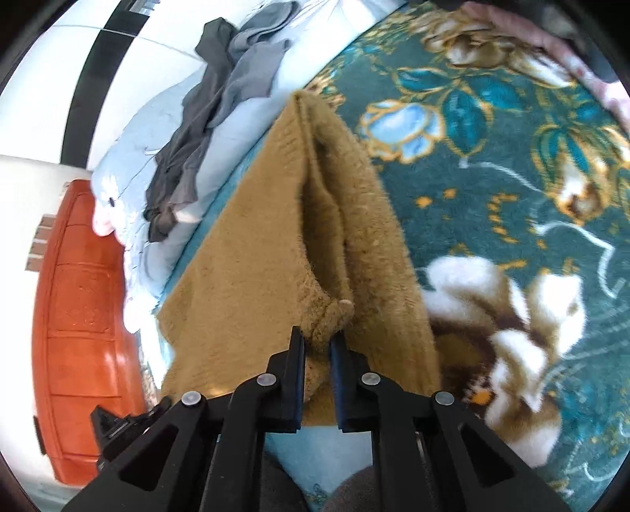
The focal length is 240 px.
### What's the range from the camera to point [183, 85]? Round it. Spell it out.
twenty-nine inches

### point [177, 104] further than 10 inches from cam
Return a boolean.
true

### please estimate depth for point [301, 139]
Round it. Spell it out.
seven inches

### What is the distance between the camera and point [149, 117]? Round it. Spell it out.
twenty-seven inches

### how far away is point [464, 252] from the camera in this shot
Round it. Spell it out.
five inches

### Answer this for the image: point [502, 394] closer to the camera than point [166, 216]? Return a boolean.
true

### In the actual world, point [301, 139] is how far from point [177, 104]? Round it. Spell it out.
thirty-eight inches

